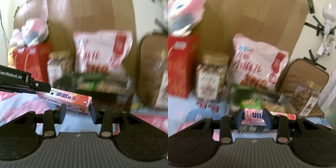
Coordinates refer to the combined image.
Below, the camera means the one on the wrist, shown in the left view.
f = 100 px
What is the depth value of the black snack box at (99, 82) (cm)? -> roughly 29.9cm
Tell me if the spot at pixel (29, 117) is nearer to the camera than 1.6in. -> no
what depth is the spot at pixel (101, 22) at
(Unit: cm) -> roughly 32.8cm
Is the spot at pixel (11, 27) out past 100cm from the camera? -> no
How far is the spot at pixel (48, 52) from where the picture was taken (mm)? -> roughly 399mm
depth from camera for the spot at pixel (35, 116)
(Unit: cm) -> roughly 7.7cm
